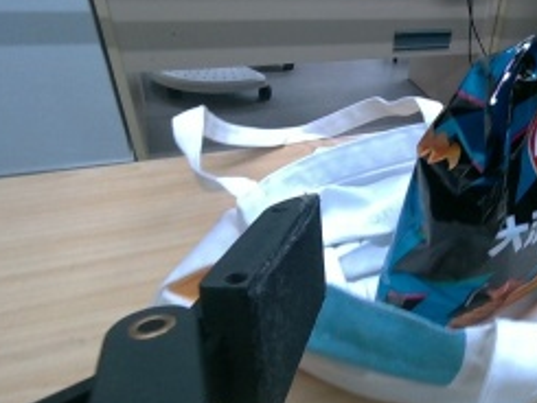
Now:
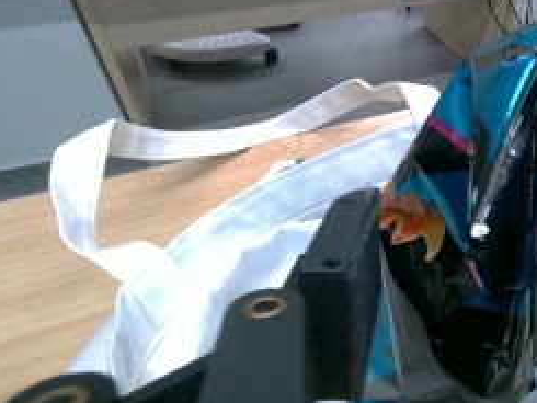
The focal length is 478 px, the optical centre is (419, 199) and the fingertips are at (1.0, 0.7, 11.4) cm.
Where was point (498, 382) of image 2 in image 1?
[487, 215]
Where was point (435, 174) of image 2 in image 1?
[460, 116]
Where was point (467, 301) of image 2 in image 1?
[473, 182]
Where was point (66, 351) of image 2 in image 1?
[161, 265]
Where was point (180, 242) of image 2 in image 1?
[265, 182]
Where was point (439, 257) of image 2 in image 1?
[457, 166]
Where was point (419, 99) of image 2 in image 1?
[428, 108]
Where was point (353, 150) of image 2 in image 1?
[381, 138]
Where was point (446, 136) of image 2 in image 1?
[466, 100]
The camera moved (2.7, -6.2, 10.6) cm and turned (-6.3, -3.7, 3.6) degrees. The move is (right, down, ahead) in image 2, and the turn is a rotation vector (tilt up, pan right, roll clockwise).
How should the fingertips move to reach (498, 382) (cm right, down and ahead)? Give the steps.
Match in image 1: (487, 215)
Lens distortion: small
Corrected for the turn = (487, 215) rotated by (6.3, 3.7, -3.6) degrees = (518, 157)
Disparity in y = 157 - 382 = -225 px
Pixels from centre = 157 - 199 = -42 px
Depth = (focal length × move down - pixels from centre × move ahead) / disparity = (478 × (-6.2) - (-42) × 10.6) / (-225) = (-2963.6 - (-445.2)) / (-225) = -2518.4 / (-225) = 11.2 cm
Right of the camera = (x - centre x) × depth / focal length = (498 - 419) × 11.2 / 478 = 1.9 cm
Down from the camera = (y - centre y) × depth / focal length = (382 - 199) × 11.2 / 478 = 4.3 cm
From the fingertips = (right, down, depth) - fingertips = (1.9, 4.3, 11.2) - (1.0, 0.7, 11.4) = (0.9, 3.6, -0.2) cm
Would the fingertips close on that exact spot? no
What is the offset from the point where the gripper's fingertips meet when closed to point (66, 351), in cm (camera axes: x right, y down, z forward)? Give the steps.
Match in image 1: (161, 265)
Lens distortion: small
Corrected for the turn = (161, 265) rotated by (6.3, 3.7, -3.6) degrees = (205, 225)
Disparity in x = 205 - 66 = 139 px
Pixels from centre = 205 - 419 = -214 px
Depth = (focal length × move right - pixels from centre × move ahead) / disparity = (478 × 2.7 - (-214) × 10.6) / 139 = (1290.6 - (-2268.4)) / 139 = 3559 / 139 = 25.6 cm
Right of the camera ≈ -19.1 cm
Down from the camera ≈ 8.2 cm
From the fingertips = (right, down, depth) - fingertips = (-19.1, 8.2, 25.6) - (1.0, 0.7, 11.4) = (-20.1, 7.5, 14.2) cm
Would the fingertips close on that exact spot? no
